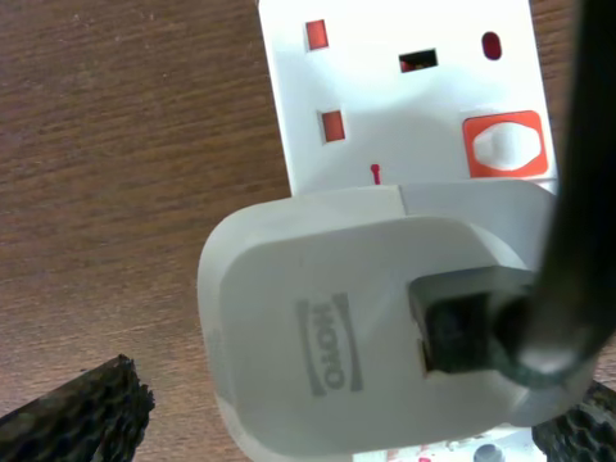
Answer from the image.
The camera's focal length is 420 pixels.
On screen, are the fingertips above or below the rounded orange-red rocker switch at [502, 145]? below
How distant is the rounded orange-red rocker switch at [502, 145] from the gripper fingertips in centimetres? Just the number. 7
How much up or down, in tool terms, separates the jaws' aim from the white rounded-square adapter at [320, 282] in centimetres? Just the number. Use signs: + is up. 3
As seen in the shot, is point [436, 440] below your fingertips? yes
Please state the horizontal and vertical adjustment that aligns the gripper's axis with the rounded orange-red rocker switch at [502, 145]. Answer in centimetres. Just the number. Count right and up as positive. (4, 5)
